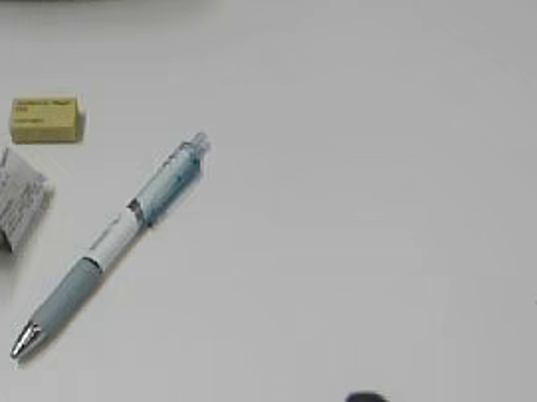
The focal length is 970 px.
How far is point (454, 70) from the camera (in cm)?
48.8
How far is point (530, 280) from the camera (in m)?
0.41
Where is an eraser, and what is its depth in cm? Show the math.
Position in the image: (38, 119)
Edge pixels: (10, 120), (80, 120)
Size in the image = 80 - 10 = 70 px
Physical size ≈ 3.4 cm
Depth = focal length * physical size / size in the image = 970 * 3.4 / 70 = 47.1 cm
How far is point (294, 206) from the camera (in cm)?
43.9
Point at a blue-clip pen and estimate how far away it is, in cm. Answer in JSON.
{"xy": [149, 206], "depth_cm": 43.4}
